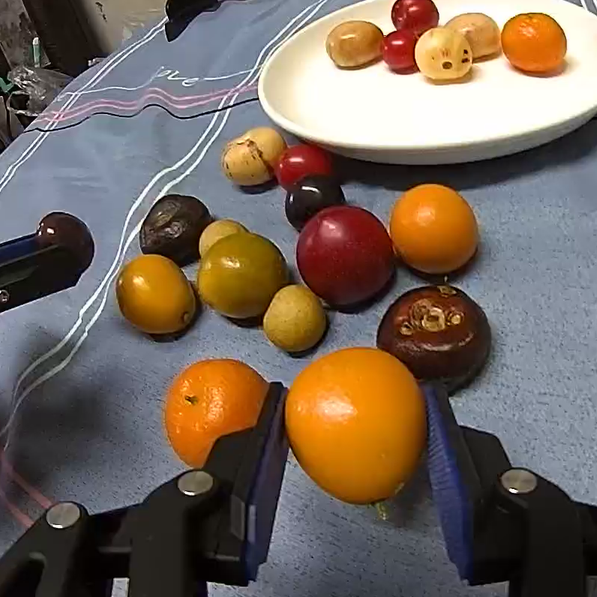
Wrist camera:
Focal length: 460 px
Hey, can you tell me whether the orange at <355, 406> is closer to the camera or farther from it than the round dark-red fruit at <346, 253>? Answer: closer
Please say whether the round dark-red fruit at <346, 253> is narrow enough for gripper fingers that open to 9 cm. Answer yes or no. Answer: yes
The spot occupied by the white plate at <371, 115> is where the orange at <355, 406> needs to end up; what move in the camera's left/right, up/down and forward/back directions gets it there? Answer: right by 0.9 cm, up by 13.5 cm and forward by 19.0 cm
